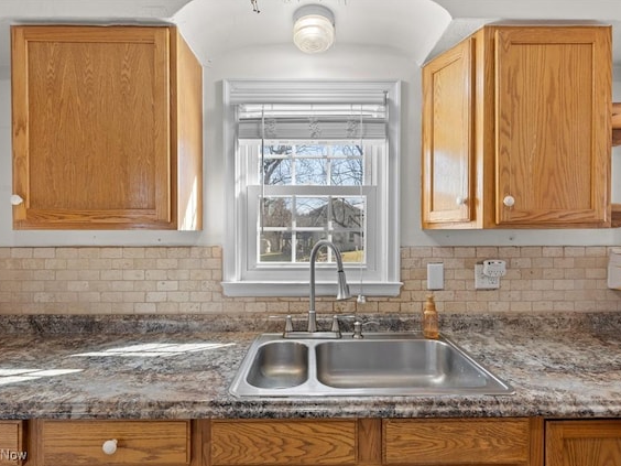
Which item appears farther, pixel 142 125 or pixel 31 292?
pixel 31 292

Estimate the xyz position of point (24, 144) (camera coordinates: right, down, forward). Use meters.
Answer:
(-1.02, -0.31, 1.50)

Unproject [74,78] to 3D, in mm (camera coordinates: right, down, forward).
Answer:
(-843, -551, 1502)

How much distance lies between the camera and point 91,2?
1.48m

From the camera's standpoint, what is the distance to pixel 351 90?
1910mm

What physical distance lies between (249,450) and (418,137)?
1.45m

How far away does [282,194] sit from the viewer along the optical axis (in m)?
1.98

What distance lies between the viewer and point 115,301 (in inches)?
74.8

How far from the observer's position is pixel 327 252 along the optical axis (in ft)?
6.61

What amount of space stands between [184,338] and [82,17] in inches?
50.4

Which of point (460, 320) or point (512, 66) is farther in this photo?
point (460, 320)

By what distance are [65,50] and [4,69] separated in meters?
0.65

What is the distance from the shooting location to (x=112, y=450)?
1138 millimetres

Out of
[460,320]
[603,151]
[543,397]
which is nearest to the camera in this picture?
[543,397]

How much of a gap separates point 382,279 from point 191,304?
891 mm

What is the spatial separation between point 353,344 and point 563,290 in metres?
1.02

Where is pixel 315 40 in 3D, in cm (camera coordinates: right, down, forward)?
(2, -75, 163)

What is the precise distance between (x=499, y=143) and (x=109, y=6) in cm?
147

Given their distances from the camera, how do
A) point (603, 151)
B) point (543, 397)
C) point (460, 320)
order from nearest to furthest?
point (543, 397) → point (603, 151) → point (460, 320)

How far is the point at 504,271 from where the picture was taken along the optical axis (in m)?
1.88

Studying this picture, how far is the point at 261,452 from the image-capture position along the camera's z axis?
1.15 metres

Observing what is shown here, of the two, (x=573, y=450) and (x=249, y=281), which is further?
(x=249, y=281)

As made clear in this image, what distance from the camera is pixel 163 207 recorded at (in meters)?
1.51
